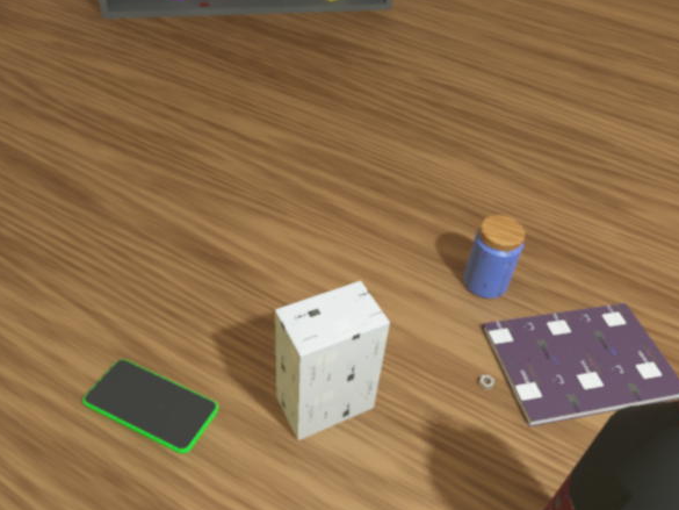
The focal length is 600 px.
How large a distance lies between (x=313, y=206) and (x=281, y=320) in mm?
404

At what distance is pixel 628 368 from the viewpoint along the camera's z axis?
2.525 feet

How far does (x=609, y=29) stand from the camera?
1.57m

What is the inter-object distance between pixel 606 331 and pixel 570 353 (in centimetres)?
7.3

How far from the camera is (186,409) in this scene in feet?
2.29

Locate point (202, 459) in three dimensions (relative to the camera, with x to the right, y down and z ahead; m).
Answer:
(-0.149, 0.223, 0.665)

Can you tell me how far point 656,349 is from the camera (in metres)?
0.80

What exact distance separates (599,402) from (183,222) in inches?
25.01

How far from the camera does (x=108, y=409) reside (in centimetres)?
69.2

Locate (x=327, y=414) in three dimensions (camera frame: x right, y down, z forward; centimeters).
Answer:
(-1.3, 17.8, 67.7)

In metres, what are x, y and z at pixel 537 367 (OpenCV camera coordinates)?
(0.253, 0.144, 0.763)

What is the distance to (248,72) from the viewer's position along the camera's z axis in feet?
4.18

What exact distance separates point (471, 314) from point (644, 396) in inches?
9.34

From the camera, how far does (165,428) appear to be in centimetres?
68.0

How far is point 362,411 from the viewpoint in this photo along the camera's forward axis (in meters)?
0.71

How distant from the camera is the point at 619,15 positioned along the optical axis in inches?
64.56
